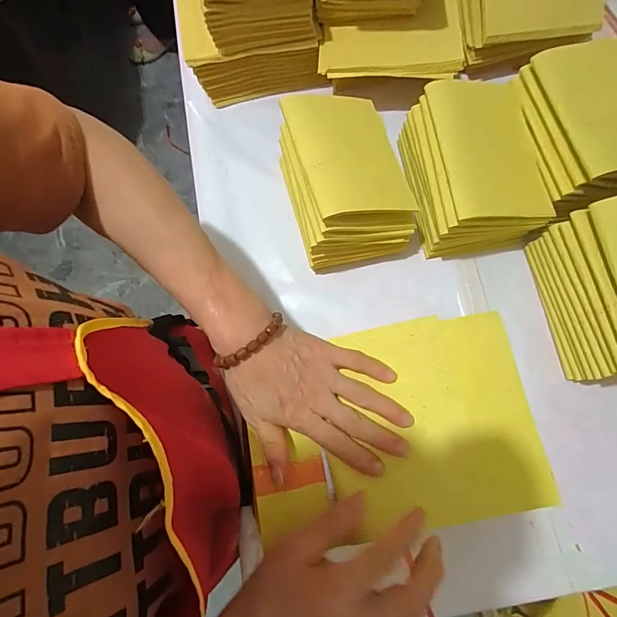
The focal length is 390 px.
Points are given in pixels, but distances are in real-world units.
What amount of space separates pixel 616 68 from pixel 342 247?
0.360m

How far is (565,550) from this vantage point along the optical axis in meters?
0.400

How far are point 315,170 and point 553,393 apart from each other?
0.352 meters

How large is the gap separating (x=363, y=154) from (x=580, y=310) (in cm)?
27.6

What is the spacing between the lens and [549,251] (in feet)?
1.436

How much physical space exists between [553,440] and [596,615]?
0.678 meters

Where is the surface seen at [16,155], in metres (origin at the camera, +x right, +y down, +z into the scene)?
(-0.161, -0.085, 0.218)

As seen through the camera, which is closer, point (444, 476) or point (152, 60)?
point (444, 476)

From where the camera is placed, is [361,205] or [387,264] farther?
[387,264]

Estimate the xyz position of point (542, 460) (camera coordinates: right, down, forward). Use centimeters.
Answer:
(18.0, 11.7, 30.3)

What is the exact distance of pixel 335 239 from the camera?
0.407 meters

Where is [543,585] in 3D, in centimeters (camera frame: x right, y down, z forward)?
(23.5, 27.6, 39.4)

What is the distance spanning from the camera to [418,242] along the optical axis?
0.467m

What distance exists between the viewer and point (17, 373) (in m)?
0.159

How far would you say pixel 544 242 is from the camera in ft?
1.455

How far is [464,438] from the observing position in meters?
0.307

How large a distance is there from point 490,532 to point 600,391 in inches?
7.76

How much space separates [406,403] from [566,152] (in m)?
0.321

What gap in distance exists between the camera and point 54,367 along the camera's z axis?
0.173 metres

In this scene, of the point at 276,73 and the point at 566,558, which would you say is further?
the point at 276,73

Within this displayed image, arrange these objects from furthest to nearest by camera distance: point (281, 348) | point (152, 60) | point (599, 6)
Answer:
point (152, 60) → point (599, 6) → point (281, 348)

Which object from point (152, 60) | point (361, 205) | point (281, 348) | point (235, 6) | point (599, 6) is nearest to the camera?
point (281, 348)

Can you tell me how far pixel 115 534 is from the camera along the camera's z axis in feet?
0.594
